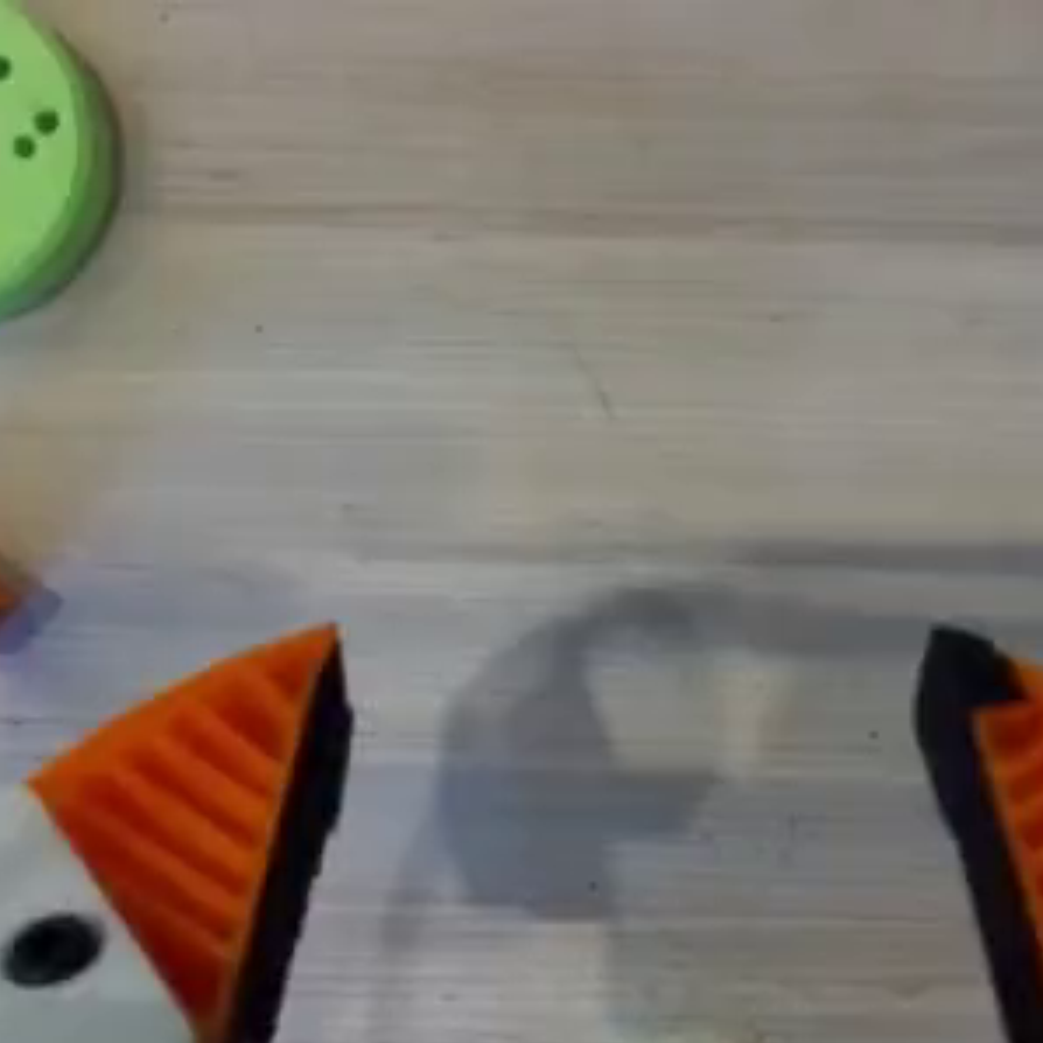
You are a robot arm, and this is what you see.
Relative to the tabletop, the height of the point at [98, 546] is 0.0 centimeters.
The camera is 34.7 centimeters above the tabletop.
